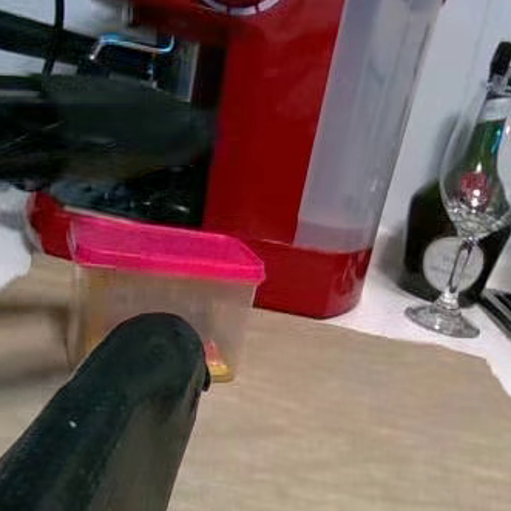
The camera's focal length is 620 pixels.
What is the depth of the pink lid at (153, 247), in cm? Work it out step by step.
True size ≈ 9.2 cm
Endpoints: (70, 238), (260, 260)
Size in pixels = √((260 − 70)² + (260 − 238)²) = 191 px
Distance from the camera = focal length × true size ÷ size in pixels = 620 × 9.2 ÷ 191 = 29.9 cm
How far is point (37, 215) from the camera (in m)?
0.455
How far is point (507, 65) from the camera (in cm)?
56.5
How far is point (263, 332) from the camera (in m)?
0.419
